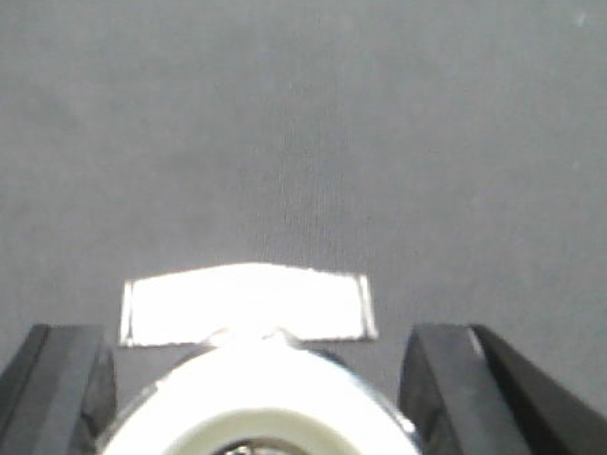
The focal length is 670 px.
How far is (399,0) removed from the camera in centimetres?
73.0

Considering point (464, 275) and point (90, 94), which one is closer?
point (464, 275)

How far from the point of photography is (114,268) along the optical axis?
1.478ft

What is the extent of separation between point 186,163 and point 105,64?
15.5cm

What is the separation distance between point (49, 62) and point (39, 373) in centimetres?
57.0

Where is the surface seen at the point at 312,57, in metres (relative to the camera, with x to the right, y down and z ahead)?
(0.009, -0.166, 0.646)

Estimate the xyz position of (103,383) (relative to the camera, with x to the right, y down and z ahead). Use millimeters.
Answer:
(-30, 24, 101)

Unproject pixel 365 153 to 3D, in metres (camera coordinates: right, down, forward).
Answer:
(0.051, -0.062, 0.559)

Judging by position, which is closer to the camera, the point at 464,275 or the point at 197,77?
the point at 464,275

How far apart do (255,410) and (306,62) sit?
1.890 ft

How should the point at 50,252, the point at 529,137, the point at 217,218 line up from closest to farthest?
the point at 50,252
the point at 217,218
the point at 529,137

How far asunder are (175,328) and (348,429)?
0.749 feet

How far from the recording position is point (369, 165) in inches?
21.63

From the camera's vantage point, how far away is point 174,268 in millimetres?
455

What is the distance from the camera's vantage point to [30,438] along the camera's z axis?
81mm

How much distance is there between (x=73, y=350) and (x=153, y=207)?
0.403 m

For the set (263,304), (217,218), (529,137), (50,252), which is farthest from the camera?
(529,137)

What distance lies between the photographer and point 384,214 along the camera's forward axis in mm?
514

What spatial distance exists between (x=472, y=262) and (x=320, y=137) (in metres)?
0.165

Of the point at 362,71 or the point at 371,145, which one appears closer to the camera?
the point at 371,145

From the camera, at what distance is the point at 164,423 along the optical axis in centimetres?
9.0

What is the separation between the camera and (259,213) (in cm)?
50.0

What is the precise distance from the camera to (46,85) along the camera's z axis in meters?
0.575
